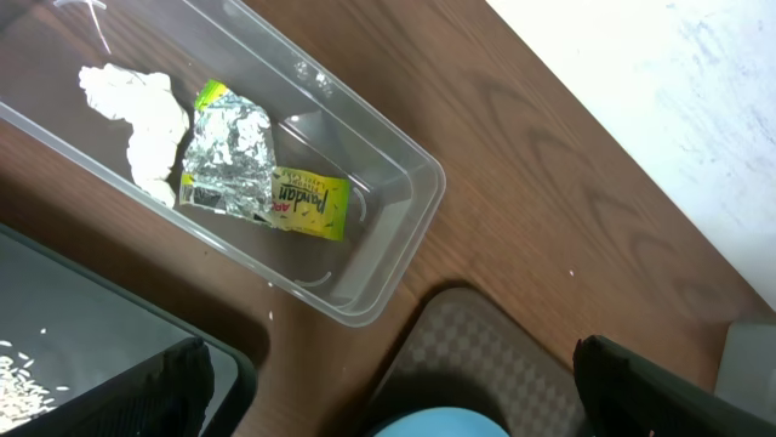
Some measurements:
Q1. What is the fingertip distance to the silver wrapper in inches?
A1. It's 10 inches.

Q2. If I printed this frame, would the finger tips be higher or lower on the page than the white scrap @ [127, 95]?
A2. The finger tips are lower in the frame.

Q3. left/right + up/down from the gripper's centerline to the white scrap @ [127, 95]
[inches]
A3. I'd say 7 inches to the left and 1 inch up.

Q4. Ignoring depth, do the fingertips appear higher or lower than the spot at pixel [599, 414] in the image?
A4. In the image, the fingertips appear higher than the spot at pixel [599, 414].

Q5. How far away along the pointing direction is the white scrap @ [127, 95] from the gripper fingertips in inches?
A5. Close to 8 inches.

